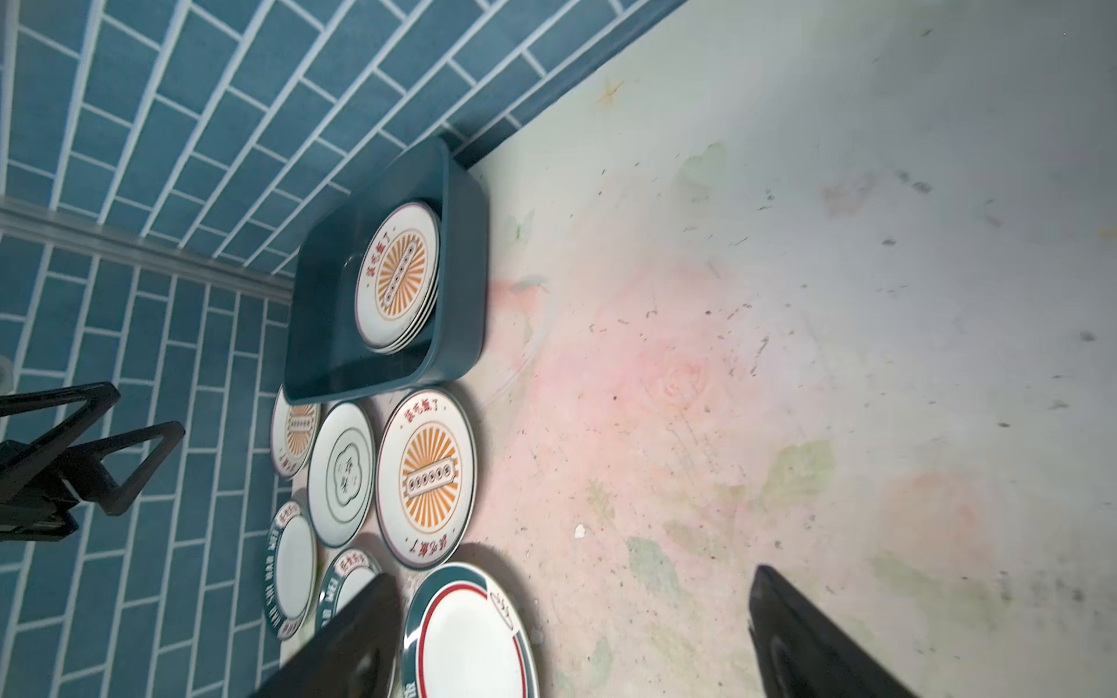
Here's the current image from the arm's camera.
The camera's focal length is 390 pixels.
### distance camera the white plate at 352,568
494 millimetres.

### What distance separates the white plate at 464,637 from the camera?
382 millimetres.

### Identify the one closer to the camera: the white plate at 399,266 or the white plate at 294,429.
The white plate at 399,266.

